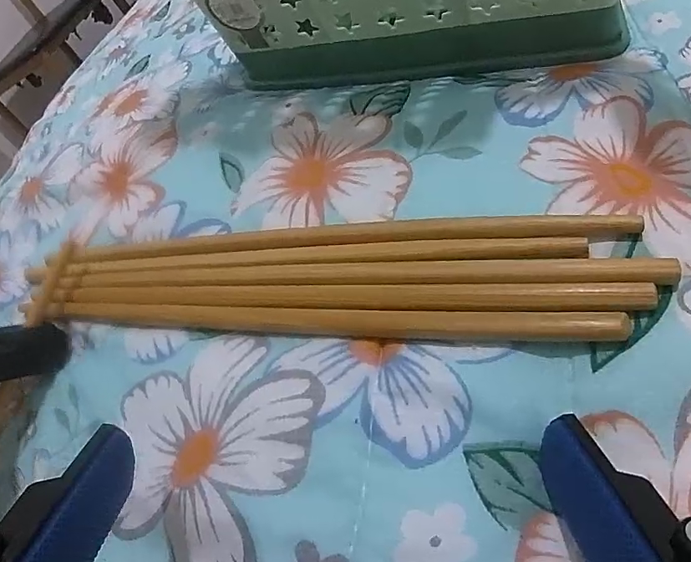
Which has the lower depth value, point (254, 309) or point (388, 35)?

Pretty sure it's point (254, 309).

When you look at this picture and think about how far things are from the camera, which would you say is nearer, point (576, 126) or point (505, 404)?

The closer one is point (505, 404).

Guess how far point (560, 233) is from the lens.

The camera is 5.0 in from point (560, 233).

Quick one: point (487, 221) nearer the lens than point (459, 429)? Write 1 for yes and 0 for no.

0

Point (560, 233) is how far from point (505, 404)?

Estimated: 1.9 in.

